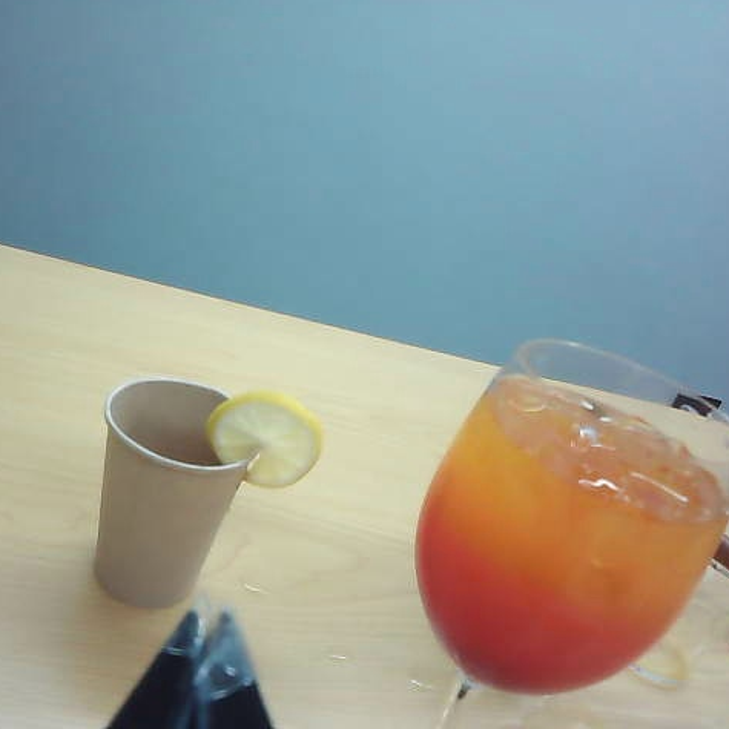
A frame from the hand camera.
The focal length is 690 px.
What's the camera's distance to the beige paper cup near [169, 491] (inches)? Format: JSON
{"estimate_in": 11.8}
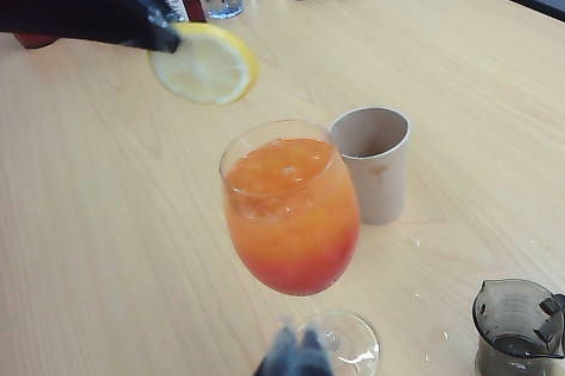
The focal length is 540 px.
What's the camera's distance to the beige paper cup near [369, 134] (inches)? Format: JSON
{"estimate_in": 20.5}
